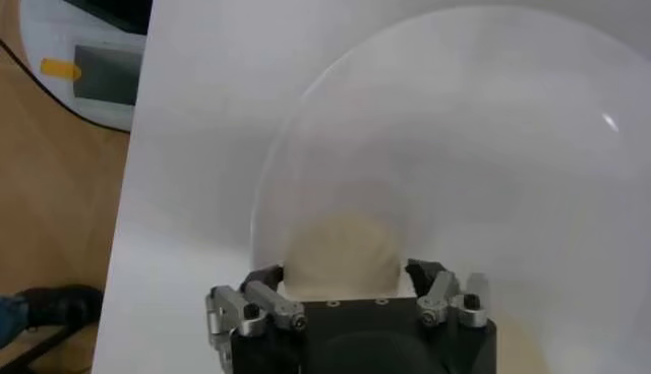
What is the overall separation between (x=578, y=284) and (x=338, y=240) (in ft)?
0.579

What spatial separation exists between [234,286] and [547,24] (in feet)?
0.941

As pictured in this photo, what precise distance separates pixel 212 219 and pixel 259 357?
0.140 meters

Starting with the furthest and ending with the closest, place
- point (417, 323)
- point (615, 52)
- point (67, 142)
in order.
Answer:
point (67, 142)
point (615, 52)
point (417, 323)

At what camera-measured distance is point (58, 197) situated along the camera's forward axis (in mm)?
918

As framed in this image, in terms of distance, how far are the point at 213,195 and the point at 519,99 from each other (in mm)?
232

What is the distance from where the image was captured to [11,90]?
0.923 m

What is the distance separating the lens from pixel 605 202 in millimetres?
238

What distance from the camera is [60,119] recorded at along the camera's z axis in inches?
36.12

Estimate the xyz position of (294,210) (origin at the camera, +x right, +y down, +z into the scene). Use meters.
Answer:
(-0.025, 0.013, 0.242)

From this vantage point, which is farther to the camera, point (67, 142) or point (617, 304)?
point (67, 142)

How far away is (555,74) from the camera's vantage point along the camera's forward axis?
0.758ft

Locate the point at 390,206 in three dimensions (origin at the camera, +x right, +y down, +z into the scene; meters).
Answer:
(0.045, 0.010, 0.244)

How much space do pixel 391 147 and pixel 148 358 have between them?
0.241 metres

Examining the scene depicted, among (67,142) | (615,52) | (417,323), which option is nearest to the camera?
(417,323)

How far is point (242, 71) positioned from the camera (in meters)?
0.252

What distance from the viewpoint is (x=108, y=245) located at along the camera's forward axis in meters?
0.914

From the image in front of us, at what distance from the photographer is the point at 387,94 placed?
0.237m

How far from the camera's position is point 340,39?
0.827ft

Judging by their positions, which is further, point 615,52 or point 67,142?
point 67,142

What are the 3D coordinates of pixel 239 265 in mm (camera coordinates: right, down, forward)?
(-66, 54, 249)

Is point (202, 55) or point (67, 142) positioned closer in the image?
point (202, 55)

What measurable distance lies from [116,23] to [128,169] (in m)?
0.660
